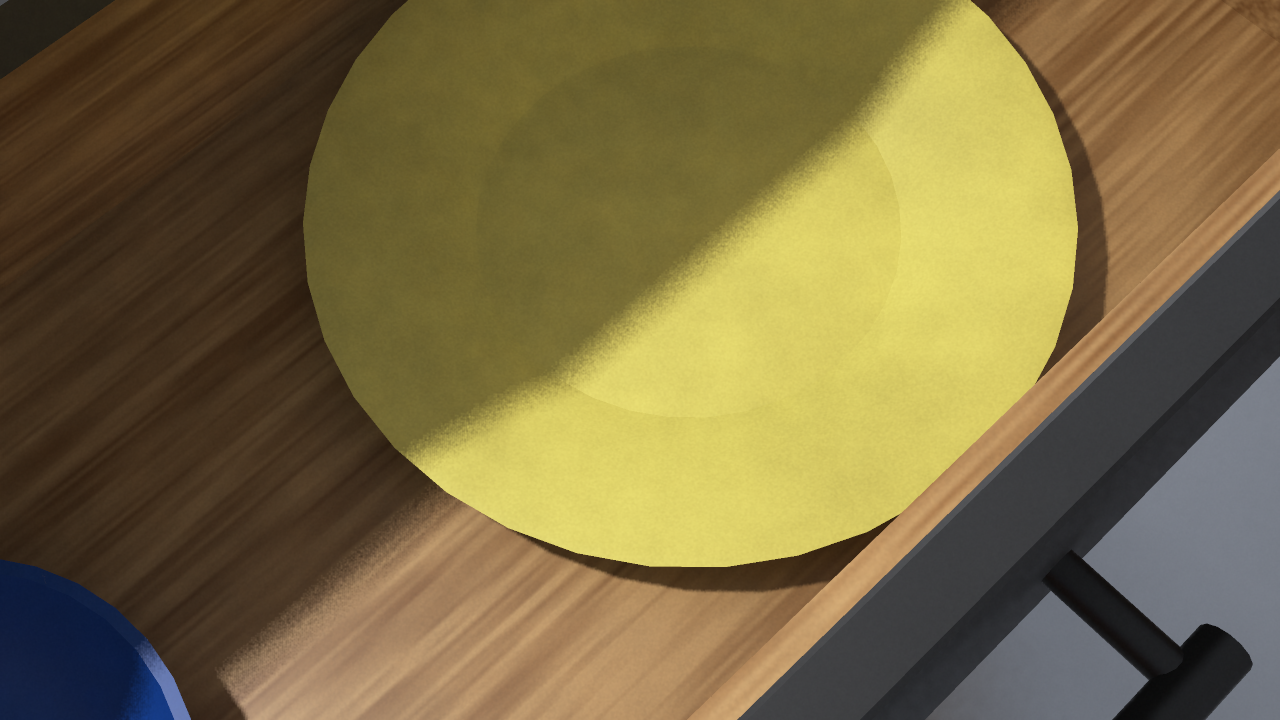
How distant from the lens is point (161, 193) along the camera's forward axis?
394 mm

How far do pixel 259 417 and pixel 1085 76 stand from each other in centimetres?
22.6

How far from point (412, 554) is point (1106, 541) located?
425 mm

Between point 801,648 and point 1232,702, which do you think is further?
point 1232,702

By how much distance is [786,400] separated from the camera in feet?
1.191

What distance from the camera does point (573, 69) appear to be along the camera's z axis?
1.319ft

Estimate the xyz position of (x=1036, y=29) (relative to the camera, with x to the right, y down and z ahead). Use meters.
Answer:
(0.104, -0.087, 0.411)

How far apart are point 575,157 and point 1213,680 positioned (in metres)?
0.200

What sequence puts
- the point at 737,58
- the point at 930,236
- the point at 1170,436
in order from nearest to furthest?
the point at 1170,436, the point at 930,236, the point at 737,58

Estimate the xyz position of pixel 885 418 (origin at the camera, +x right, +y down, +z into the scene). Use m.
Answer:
(0.056, 0.013, 0.353)

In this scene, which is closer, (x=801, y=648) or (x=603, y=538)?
(x=801, y=648)

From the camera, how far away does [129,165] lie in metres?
0.386

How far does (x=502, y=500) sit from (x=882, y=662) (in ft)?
0.497

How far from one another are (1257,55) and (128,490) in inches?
11.93

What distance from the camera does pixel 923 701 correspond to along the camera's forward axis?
0.892ft

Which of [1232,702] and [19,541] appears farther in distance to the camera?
[1232,702]

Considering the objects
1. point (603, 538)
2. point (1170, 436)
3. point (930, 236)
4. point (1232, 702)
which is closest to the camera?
point (1170, 436)

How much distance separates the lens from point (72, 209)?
38.2 centimetres

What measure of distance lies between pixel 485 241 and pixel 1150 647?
18.6cm

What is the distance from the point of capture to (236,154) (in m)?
0.398

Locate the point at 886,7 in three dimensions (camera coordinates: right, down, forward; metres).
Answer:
(0.063, -0.090, 0.398)

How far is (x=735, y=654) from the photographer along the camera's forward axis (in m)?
0.343

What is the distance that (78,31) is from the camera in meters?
0.342
